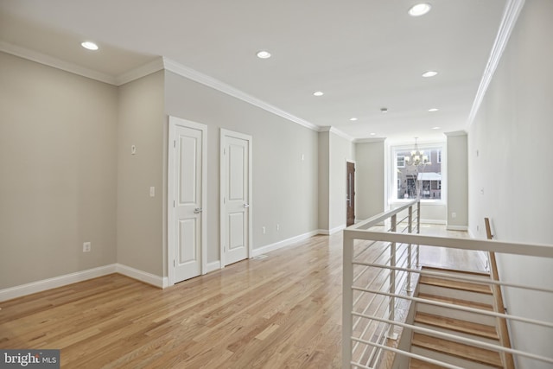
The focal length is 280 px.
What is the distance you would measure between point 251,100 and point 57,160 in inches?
112

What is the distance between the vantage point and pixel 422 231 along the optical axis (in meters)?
7.32

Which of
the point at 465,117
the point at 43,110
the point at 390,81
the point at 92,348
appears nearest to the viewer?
the point at 92,348

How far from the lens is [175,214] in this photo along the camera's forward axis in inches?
138

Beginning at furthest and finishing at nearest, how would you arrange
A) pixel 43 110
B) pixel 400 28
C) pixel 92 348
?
pixel 43 110 > pixel 400 28 > pixel 92 348

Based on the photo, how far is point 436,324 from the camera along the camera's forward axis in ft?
11.1

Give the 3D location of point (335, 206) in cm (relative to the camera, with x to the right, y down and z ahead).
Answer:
(157, 60, 736)

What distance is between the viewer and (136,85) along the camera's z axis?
12.2 ft

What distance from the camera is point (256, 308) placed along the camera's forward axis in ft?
9.30

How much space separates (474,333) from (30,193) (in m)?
5.35

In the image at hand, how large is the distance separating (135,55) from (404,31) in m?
2.97

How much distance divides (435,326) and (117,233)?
438 centimetres

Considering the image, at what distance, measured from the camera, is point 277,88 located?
14.1 ft

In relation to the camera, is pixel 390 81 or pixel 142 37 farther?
pixel 390 81

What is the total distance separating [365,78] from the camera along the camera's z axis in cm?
385

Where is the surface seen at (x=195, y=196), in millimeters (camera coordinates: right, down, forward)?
(-1099, 165, 3766)

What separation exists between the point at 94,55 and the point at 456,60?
170 inches

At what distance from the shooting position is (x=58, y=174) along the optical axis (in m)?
3.40

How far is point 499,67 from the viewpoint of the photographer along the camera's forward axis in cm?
304

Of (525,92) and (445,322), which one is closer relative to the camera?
(525,92)

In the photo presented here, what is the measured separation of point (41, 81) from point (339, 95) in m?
4.04

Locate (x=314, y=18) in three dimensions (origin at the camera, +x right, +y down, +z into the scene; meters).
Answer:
(0.35, -1.49, 2.49)

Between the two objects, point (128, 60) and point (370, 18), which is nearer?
point (370, 18)
